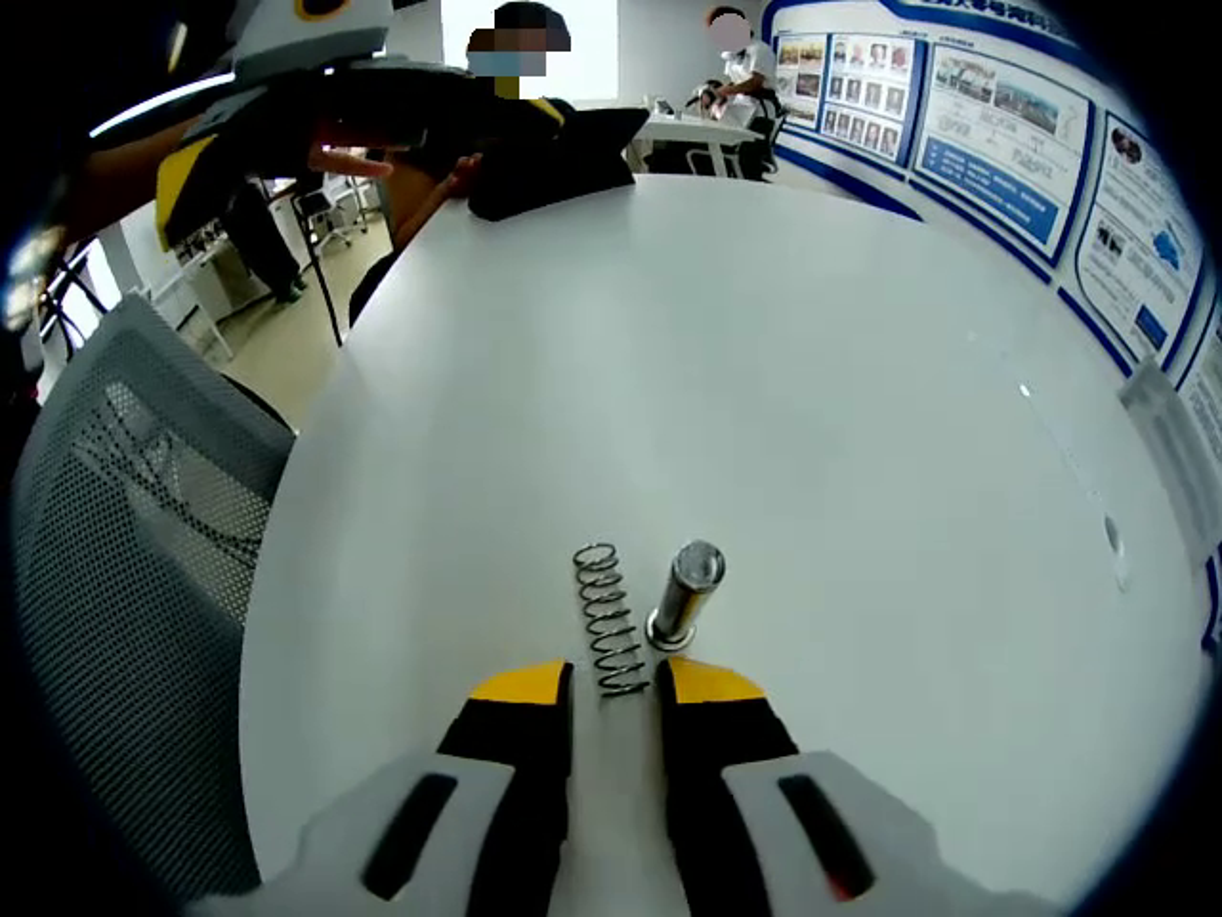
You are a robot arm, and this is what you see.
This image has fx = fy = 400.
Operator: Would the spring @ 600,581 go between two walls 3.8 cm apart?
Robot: Yep.
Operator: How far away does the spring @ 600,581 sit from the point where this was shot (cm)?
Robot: 13.7
